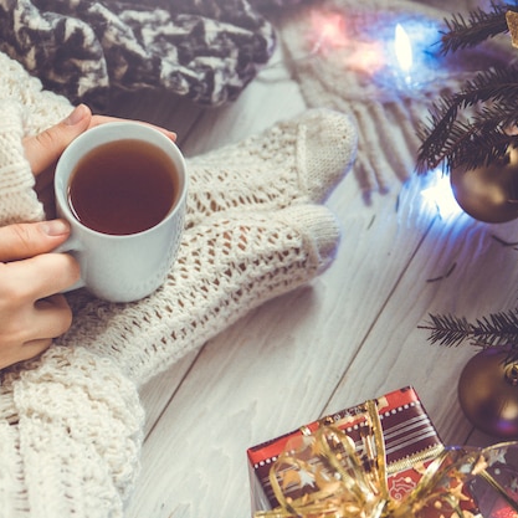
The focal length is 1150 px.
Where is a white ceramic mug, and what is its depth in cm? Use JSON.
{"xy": [128, 250], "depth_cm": 71.0}
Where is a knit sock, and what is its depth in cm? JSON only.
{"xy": [208, 286], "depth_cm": 85.3}
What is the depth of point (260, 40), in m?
0.94
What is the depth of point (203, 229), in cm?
86.1
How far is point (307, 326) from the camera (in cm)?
90.1
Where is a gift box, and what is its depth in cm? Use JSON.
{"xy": [354, 421], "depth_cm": 72.7}
